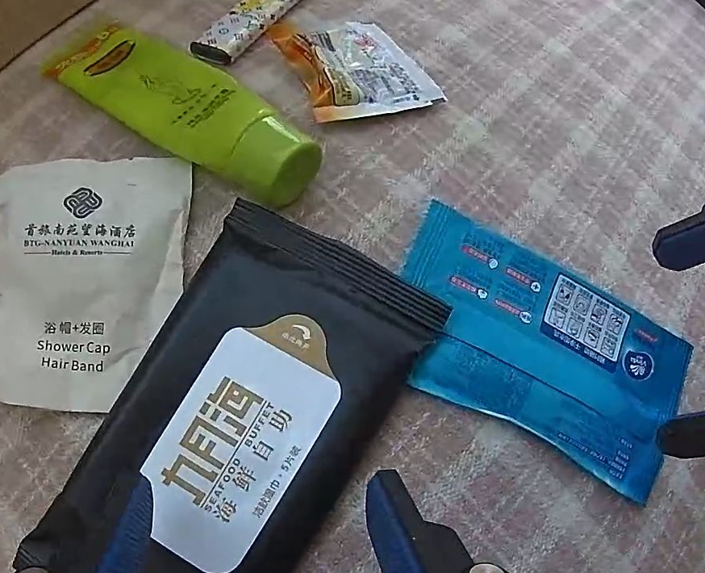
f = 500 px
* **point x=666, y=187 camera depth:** 21 centimeters
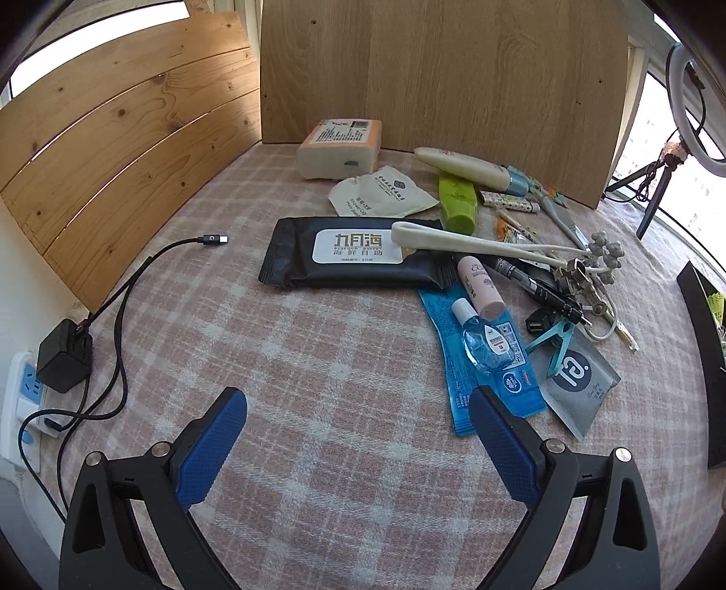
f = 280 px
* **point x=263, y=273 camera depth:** 20 centimeters
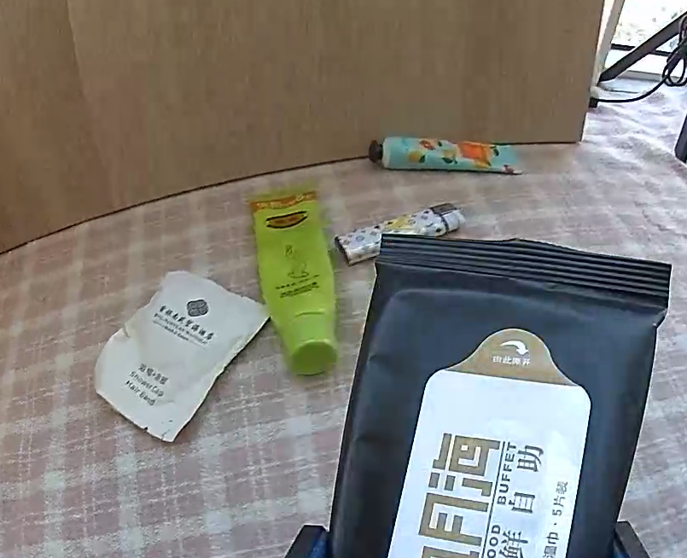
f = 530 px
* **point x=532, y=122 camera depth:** 39 centimeters
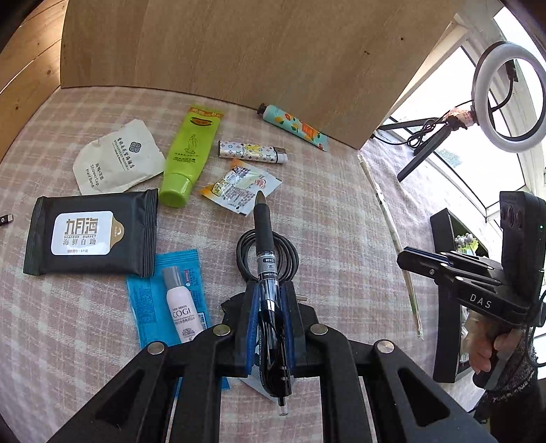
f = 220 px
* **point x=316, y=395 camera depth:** 16 centimeters
